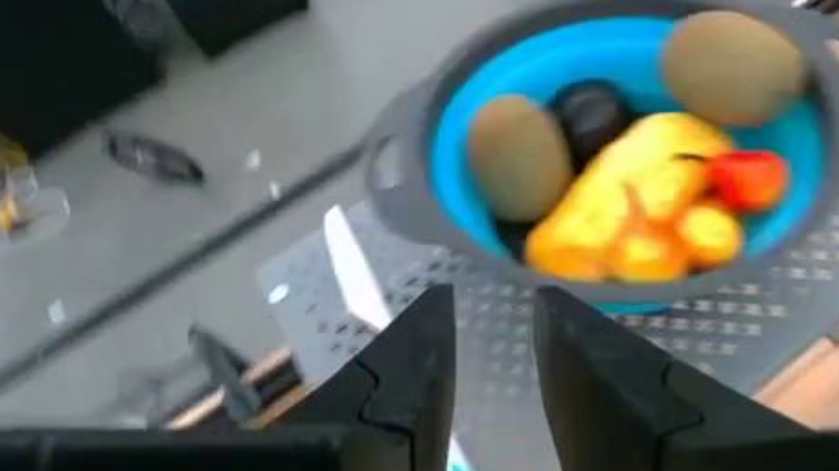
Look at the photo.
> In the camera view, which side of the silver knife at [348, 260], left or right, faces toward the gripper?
right
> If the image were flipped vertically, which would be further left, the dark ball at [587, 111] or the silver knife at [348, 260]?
the silver knife
